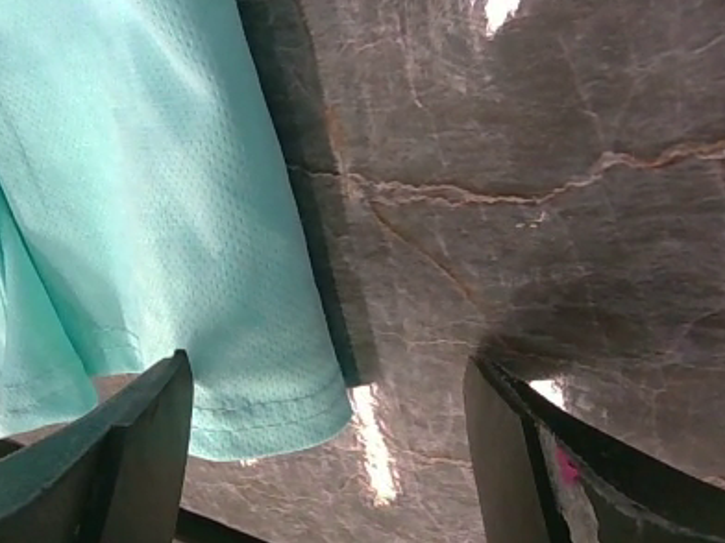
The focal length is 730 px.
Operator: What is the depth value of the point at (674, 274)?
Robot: roughly 12.0 centimeters
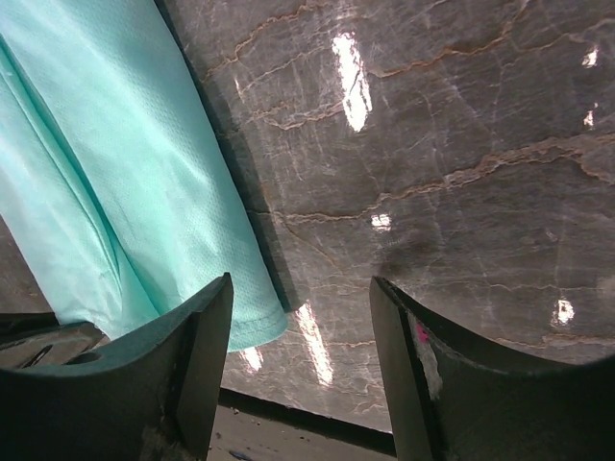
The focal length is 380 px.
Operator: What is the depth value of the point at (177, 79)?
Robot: roughly 14.1 centimeters
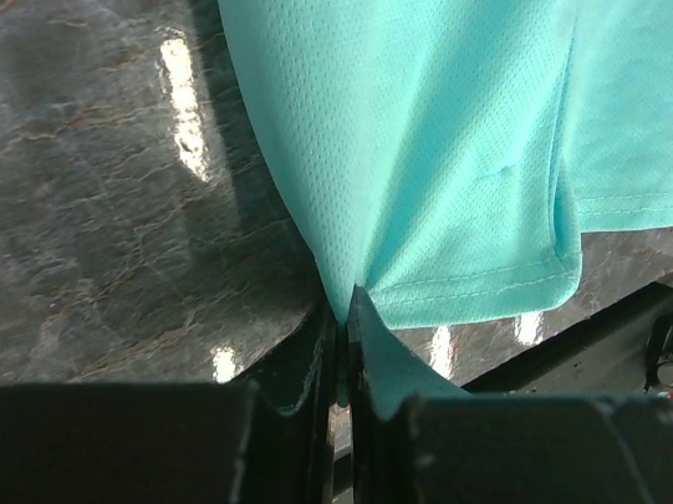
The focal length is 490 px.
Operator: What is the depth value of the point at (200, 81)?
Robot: roughly 10.8 centimeters
